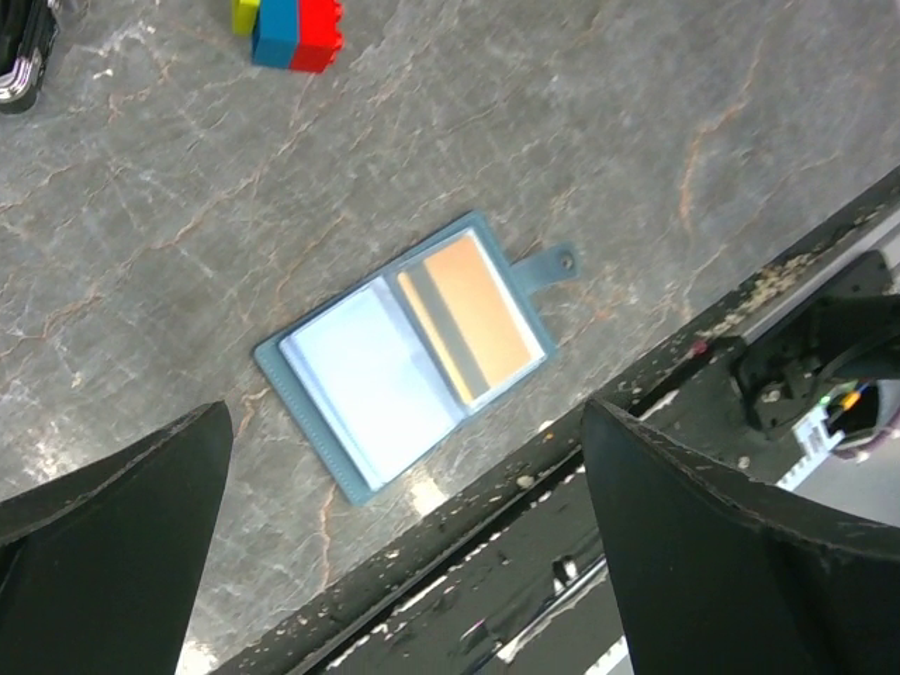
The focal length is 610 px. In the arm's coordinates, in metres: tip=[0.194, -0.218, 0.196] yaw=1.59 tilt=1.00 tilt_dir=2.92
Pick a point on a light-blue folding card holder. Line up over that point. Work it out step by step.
Light-blue folding card holder: pixel (412, 352)
Where the gripper would land: (284, 400)
Error right in the picture ≈ 0.071 m
Error up in the picture ≈ 0.026 m
Picture right, in the arm's axes = (cos(yaw), sin(yaw)) = (cos(1.59), sin(1.59)) = (-0.019, 1.000)
Picture up, in the arm's axes = (-sin(yaw), cos(yaw)) = (-1.000, -0.019)
Move = error right × picture right + error up × picture up = 0.071 × (-0.019, 1.000) + 0.026 × (-1.000, -0.019) = (-0.027, 0.071) m
Target = tip + move = (0.194, -0.218) + (-0.027, 0.071) = (0.167, -0.147) m
Distance to move = √((-0.027)² + 0.071²) = 0.076 m
Lined up to begin with (within 0.02 m)? 0.076 ≥ 0.02, so no
